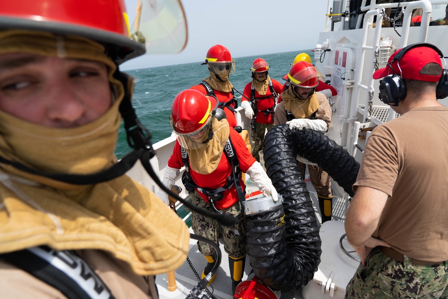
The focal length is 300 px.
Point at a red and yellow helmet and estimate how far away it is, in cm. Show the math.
Pixel: (193, 118)
Opposite edges: (191, 148), (194, 89)
Apparent size = sqrt((194 - 191)**2 + (148 - 89)**2) = 59 px
Real size ~ 32.8 cm
Distance = focal length * real size / apparent size = 300 * 32.8 / 59 = 166.8 cm
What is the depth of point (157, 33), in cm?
88.2
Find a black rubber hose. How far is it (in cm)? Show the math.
Pixel: (300, 225)
Opposite edges: (275, 290), (311, 130)
Apparent size = sqrt((311 - 275)**2 + (290 - 130)**2) = 164 px
Real size ~ 98.3 cm
Distance = focal length * real size / apparent size = 300 * 98.3 / 164 = 179.8 cm
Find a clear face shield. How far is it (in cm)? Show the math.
Pixel: (196, 134)
Opposite edges: (178, 142), (213, 122)
Apparent size = sqrt((213 - 178)**2 + (142 - 122)**2) = 40 px
Real size ~ 22.6 cm
Distance = focal length * real size / apparent size = 300 * 22.6 / 40 = 169.5 cm
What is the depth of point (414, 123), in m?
1.170
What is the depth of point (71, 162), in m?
0.681
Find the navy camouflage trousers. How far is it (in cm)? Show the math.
Pixel: (214, 228)
Opposite edges: (190, 194), (245, 251)
Apparent size = sqrt((245 - 190)**2 + (251 - 194)**2) = 79 px
Real size ~ 50.1 cm
Distance = focal length * real size / apparent size = 300 * 50.1 / 79 = 190.3 cm
